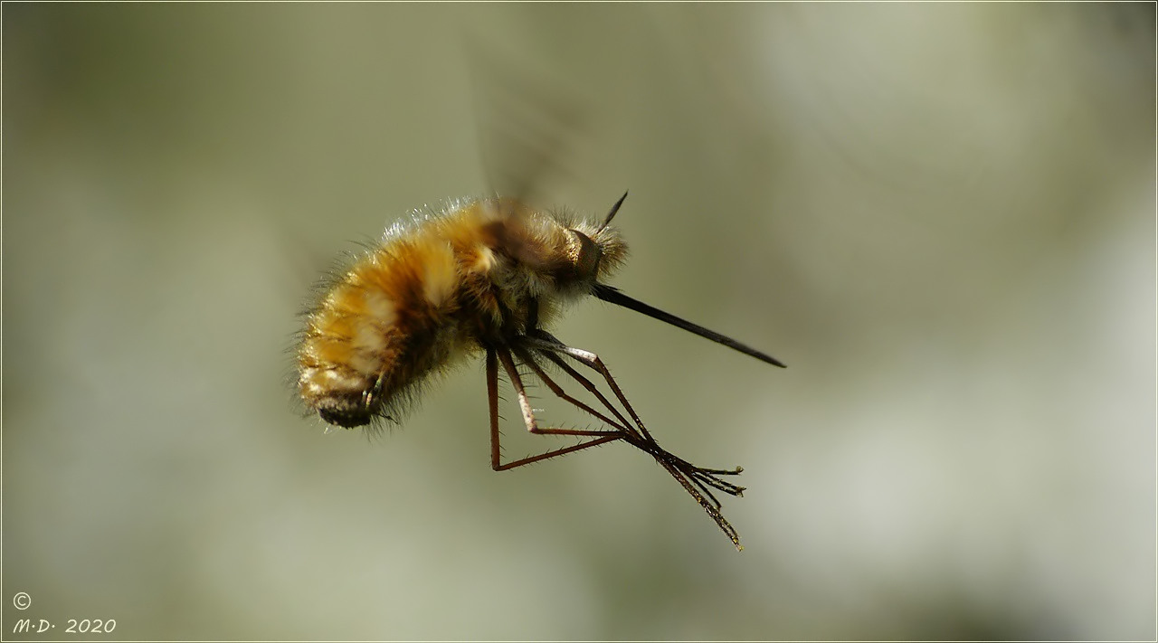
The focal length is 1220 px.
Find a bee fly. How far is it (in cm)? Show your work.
Position in the image: (484, 314)
Opposite edges: (325, 293), (780, 363)
Apparent span = sqrt((780 - 325)^2 + (363 - 293)^2) = 460 px
Physical span ≈ 1.4 cm
Depth = focal length * physical span / apparent span = 1220 * 1.4 / 460 = 3.7 cm
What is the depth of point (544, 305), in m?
0.038
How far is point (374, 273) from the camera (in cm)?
3.6
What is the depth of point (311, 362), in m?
0.036
